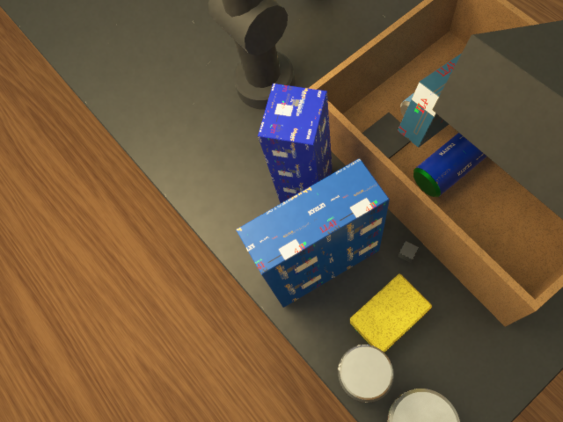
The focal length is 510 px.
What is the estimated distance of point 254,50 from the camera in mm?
706

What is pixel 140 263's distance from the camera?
142.7 cm

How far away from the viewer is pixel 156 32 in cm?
93.3

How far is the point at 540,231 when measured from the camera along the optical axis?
0.717m

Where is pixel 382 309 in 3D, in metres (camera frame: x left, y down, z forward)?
(-0.133, 0.130, 0.672)

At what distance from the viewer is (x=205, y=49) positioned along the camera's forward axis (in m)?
0.905

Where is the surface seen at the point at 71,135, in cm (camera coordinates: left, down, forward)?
(66.0, -23.7, 160.7)

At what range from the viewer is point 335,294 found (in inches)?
28.49

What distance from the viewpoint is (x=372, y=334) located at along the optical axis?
663mm

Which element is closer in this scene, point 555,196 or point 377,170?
point 555,196

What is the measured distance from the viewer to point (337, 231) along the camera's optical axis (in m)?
0.554

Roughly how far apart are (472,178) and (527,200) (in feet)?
0.265

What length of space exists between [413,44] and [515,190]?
0.273 meters

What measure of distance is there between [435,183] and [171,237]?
91.0 cm

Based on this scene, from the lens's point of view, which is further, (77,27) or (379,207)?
(77,27)

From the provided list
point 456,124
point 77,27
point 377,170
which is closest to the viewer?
point 456,124

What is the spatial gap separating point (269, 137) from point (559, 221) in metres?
0.438

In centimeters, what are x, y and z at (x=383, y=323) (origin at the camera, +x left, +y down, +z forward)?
(-13.2, 14.6, 66.6)

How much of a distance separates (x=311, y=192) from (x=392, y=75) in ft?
1.208

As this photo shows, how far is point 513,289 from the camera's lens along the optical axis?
581 mm

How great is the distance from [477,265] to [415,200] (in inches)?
4.25

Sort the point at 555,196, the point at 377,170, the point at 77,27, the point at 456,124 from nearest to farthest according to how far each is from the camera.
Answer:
the point at 555,196
the point at 456,124
the point at 377,170
the point at 77,27

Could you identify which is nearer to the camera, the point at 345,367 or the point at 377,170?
the point at 345,367
